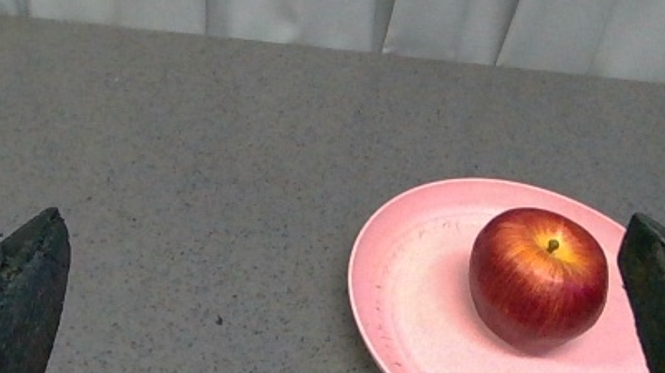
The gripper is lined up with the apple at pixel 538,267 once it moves 14 centimeters right and 20 centimeters down.
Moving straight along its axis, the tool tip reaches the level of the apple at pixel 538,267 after 21 centimeters.
